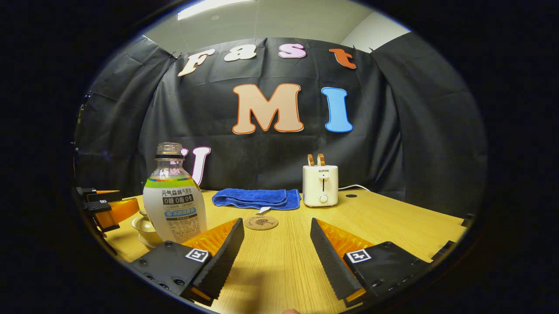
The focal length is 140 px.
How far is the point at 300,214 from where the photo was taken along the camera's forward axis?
0.422 metres

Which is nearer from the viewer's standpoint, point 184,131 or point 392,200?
point 392,200

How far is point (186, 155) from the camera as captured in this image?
2.234 feet

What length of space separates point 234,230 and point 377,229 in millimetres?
343

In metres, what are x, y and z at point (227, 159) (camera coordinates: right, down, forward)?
(-0.279, -0.008, 0.690)

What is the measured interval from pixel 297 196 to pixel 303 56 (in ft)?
3.146

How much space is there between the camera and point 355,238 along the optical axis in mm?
93

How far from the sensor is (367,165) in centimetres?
68.3

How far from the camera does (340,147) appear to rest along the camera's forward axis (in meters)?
0.685

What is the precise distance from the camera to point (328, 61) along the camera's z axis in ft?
2.148

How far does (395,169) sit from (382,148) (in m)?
0.185

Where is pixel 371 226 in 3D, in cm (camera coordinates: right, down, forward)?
(24.1, 19.8, 27.4)

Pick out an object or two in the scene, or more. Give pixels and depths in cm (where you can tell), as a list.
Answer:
- coaster [260,222]: 35.6 cm
- teacup [144,226]
- water bottle [174,200]
- towel [257,197]: 52.8 cm

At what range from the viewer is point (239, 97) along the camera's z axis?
67.8cm

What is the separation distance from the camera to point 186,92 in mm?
659

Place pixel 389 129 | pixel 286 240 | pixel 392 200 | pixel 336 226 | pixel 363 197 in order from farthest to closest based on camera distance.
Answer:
1. pixel 389 129
2. pixel 363 197
3. pixel 392 200
4. pixel 336 226
5. pixel 286 240

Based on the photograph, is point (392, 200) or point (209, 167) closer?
point (392, 200)

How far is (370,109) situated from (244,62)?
85.7cm
